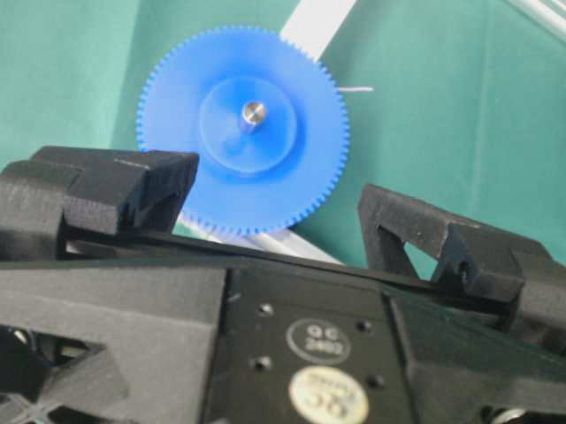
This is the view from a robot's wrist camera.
Query: Estimate the real-world distance between the shaft at column 255, row 115 and the spot at column 125, row 19. Give it in inches. Digits only.
Result: 4.9
Query: What's the depth of the shaft at column 255, row 115 in this frame in inches? Digits only.
Result: 11.3
Query: Along the viewing direction, how far away is the spot at column 125, row 19 in inches? Digits only.
Result: 13.8
Query: Tell me how far into the scene the spot at column 204, row 133 sits, measured from the camera. Give it in inches. Digits only.
Result: 11.9
Query: Give me the range from the camera to the spot at column 555, row 150. Give it in inches. Digits only.
Result: 15.4
Query: Tell me the distance from the viewpoint to the spot at column 550, row 240. Give it in inches. Digits only.
Result: 15.2
Query: How far away from the viewer does the spot at column 436, row 67 sit in inches? Digits only.
Result: 15.0
